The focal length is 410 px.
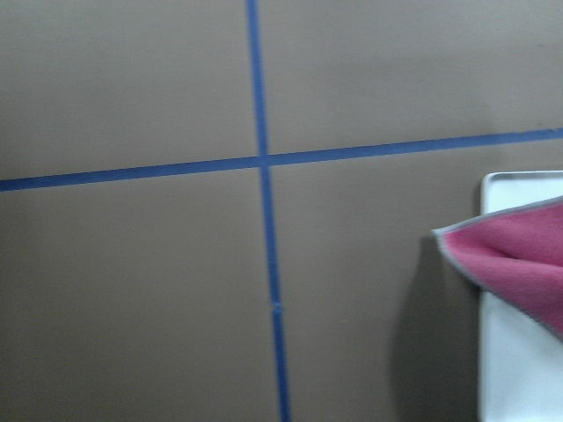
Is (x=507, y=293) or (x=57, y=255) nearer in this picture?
(x=507, y=293)

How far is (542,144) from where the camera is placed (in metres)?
0.373

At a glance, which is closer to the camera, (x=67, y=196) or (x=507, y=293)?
(x=507, y=293)

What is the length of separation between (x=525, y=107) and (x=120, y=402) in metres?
0.462

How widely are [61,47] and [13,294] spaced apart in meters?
0.228

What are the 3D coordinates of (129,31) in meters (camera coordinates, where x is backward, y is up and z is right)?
(-0.362, 0.161, -0.135)

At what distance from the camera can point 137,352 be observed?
0.378 metres

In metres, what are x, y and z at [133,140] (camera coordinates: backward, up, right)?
(-0.367, 0.066, -0.133)

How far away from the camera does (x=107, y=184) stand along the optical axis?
1.211 ft

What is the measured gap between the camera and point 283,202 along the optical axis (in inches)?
14.68

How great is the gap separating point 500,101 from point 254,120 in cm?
22.4

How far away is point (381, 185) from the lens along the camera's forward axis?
373 millimetres

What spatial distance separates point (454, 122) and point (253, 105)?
18.2cm

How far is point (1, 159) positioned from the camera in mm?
366

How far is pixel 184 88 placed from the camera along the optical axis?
1.198 feet

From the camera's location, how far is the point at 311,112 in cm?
36.9

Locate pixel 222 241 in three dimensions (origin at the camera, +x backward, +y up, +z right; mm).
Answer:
(-374, -26, -55)

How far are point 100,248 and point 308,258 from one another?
0.189m

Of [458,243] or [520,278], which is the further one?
[458,243]

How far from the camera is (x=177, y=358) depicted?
379 mm

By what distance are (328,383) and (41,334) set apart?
0.269m
